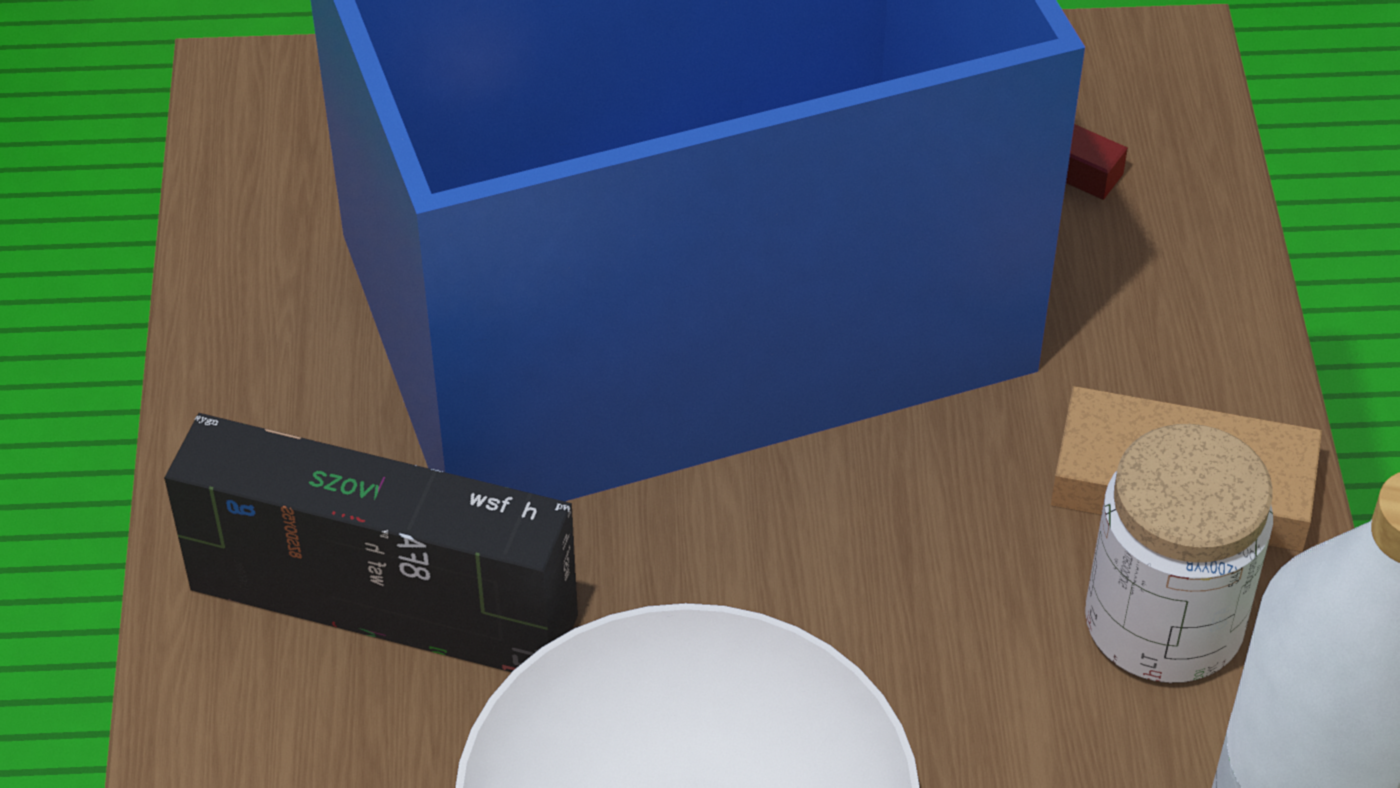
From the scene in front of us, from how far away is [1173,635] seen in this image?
126.6cm

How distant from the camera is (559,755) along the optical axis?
1.255 meters

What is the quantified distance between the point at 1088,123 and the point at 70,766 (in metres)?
0.936

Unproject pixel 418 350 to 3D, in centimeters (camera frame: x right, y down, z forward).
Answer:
(-12.7, -2.0, 129.6)

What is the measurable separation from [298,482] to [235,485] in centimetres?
2.8

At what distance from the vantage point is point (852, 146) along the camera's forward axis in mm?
1243

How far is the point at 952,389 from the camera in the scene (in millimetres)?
1403

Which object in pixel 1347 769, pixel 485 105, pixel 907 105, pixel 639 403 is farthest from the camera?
pixel 485 105

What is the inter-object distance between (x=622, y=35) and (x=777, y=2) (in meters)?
0.082

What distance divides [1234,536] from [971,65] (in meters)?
0.231

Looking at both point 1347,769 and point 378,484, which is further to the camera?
point 378,484

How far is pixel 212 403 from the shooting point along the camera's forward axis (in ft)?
4.602

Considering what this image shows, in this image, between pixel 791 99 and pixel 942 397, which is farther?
pixel 791 99

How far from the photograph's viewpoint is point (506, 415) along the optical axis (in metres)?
1.302

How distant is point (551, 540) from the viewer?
4.077ft

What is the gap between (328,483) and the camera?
1.262 meters

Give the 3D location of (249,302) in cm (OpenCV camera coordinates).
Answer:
(-22.6, -4.6, 144.4)
